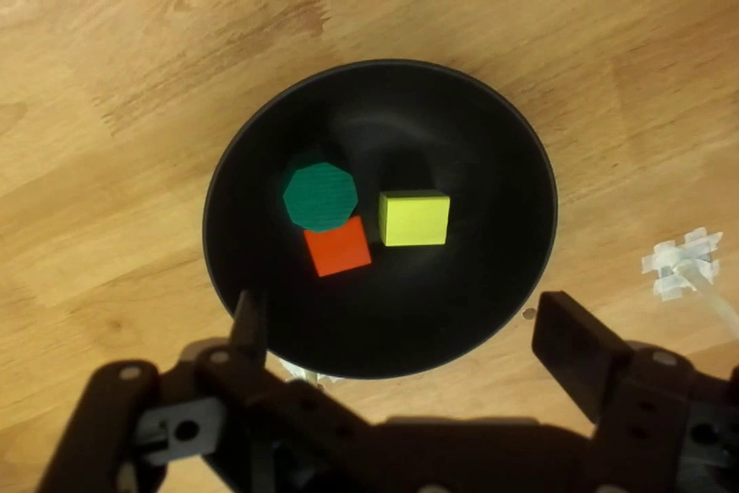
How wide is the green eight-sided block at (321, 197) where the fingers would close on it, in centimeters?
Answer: about 3.8 cm
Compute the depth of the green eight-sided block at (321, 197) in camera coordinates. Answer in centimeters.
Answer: about 26.2 cm
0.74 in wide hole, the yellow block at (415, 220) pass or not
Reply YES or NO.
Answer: NO
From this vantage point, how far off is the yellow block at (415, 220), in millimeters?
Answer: about 280 mm
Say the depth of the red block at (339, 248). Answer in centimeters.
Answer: about 28.7 cm
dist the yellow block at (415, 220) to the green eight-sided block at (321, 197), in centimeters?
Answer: about 5.7 cm
